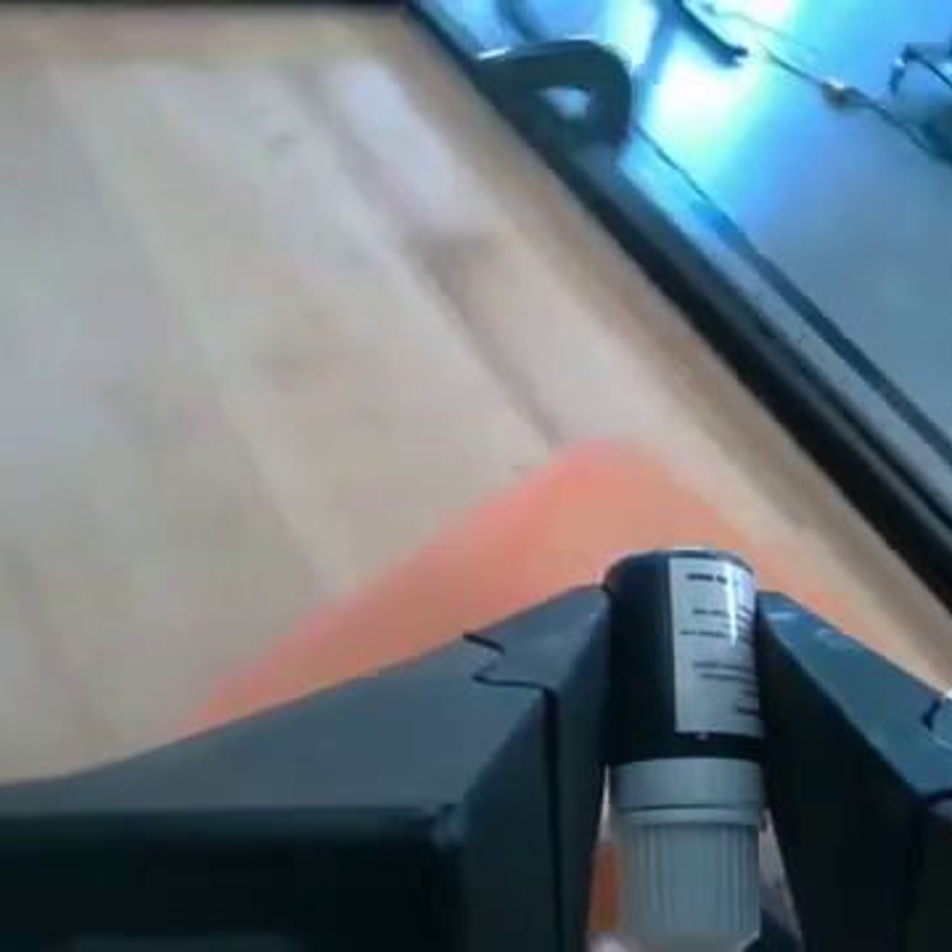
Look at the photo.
Sideways move to line up with the dark white-capped food coloring bottle at (686, 659), please. 0.002 m to the left
How far does the dark white-capped food coloring bottle at (686, 659) lie from the point of view of this shot? 0.093 m
